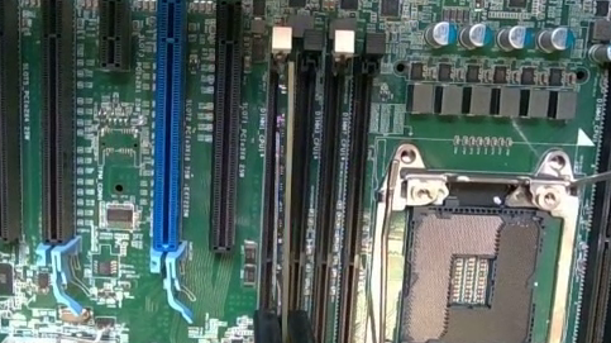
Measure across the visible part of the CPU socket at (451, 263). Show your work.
Real size ≈ 7.8 cm
Edges: (371, 257), (570, 273)
Size in the image = √((570 − 371)² + (273 − 257)²) = 200 px
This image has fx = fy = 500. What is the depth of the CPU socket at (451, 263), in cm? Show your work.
Distance = focal length × real size ÷ size in the image = 500 × 7.8 ÷ 200 = 19.5 cm
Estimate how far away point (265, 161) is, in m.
0.187
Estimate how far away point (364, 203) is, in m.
0.188
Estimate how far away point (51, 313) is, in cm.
19.5
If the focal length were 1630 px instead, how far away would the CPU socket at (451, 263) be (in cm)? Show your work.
Distance = focal length × real size ÷ size in the image = 1630 × 7.8 ÷ 200 = 63.6 cm
